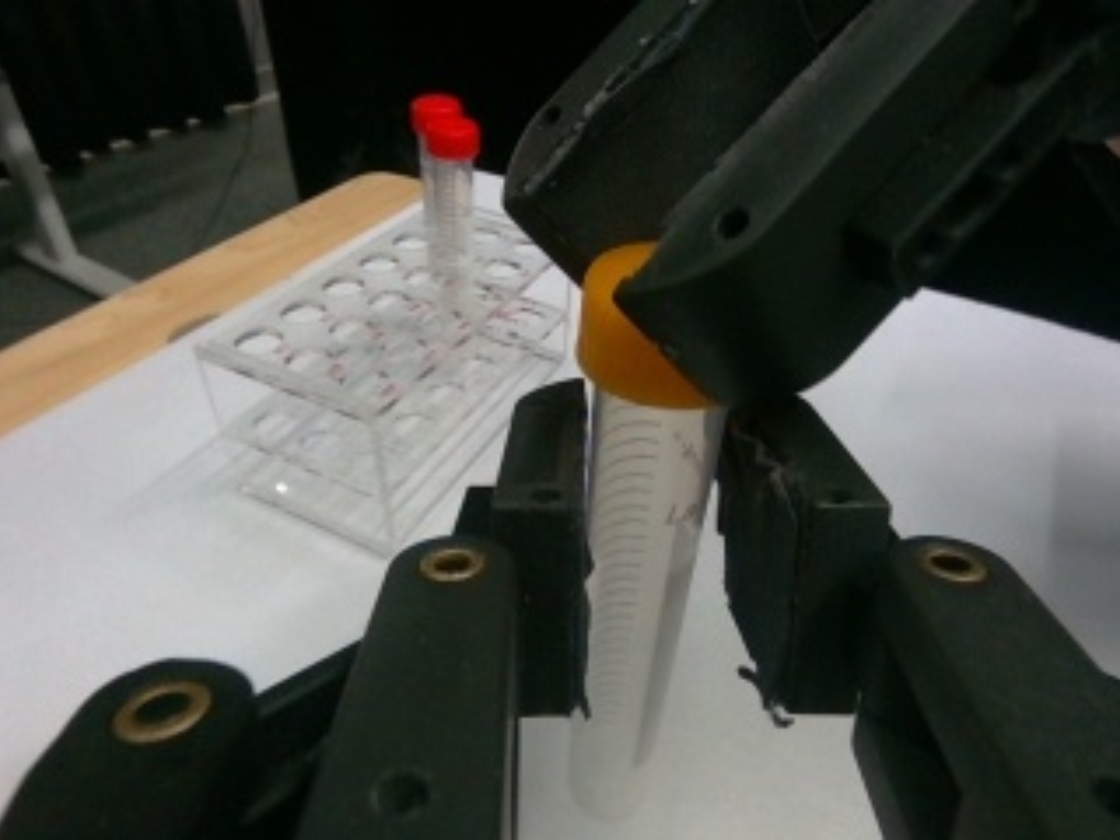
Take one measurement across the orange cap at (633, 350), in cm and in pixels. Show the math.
Real span ≈ 1.5 cm
Opposite edges: (599, 256), (653, 404)
Span in pixels = √((653 - 599)² + (404 - 256)²) = 158 px
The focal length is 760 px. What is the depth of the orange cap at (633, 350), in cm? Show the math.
Distance from the camera = focal length × real span / span in pixels = 760 × 1.5 / 158 = 7.2 cm
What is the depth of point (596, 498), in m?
0.09
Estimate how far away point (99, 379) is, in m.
0.40
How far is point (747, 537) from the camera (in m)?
0.09
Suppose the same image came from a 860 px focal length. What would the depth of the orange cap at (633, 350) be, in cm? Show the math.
Distance from the camera = focal length × real span / span in pixels = 860 × 1.5 / 158 = 8.2 cm
